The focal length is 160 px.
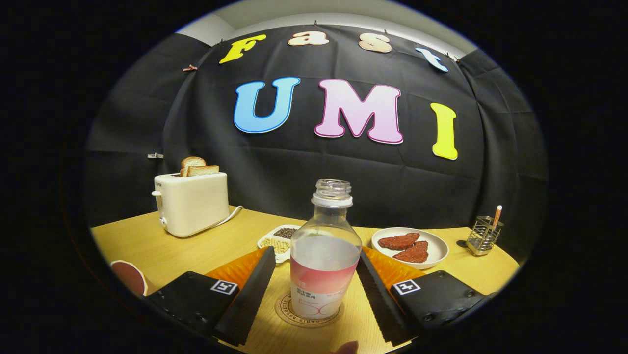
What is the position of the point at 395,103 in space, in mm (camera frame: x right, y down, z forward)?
(307, -366, 510)

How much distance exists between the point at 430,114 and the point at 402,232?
556 millimetres

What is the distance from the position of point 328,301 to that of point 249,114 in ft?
2.36

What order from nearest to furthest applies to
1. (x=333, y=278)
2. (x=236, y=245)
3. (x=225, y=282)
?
(x=225, y=282) → (x=333, y=278) → (x=236, y=245)

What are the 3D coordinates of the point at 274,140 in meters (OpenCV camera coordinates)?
(-0.166, -0.187, 0.582)

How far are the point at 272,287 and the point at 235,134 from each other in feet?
2.15

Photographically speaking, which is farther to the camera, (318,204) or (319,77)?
(319,77)

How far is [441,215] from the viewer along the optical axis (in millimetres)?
542

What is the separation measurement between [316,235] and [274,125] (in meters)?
0.58

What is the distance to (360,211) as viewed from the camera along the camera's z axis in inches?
22.77

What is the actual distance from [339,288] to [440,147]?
68.8 centimetres

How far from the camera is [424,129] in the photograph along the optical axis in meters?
0.51

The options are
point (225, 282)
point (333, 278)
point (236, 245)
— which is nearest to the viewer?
point (225, 282)

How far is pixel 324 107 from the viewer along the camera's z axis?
0.54 m

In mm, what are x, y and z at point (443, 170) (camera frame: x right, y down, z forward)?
(522, -60, 519)

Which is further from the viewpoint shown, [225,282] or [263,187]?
[263,187]

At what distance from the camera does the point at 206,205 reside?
33.0cm

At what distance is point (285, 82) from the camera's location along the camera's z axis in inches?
21.40

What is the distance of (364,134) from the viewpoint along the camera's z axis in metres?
0.54

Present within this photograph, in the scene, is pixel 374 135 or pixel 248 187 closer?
pixel 374 135

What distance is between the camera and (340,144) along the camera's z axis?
557 millimetres

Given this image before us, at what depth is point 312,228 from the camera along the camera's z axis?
0.376ft

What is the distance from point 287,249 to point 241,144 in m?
0.54
